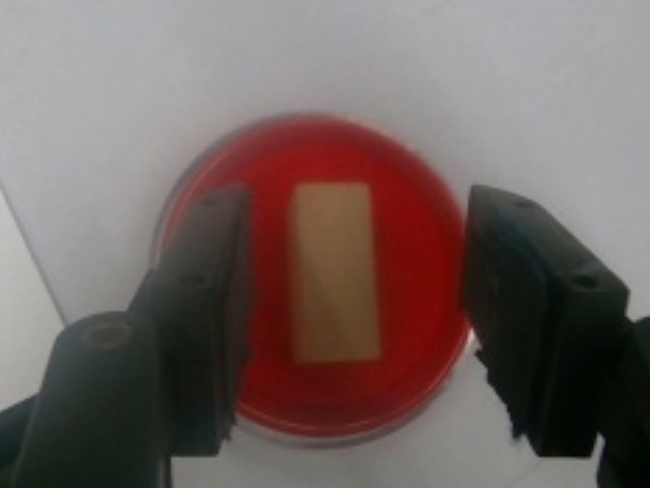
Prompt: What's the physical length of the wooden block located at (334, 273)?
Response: 3.5 centimetres, roughly.

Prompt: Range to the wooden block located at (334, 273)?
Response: Around 11.9 centimetres.

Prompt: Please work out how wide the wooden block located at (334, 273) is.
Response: That'd be about 1.6 centimetres.

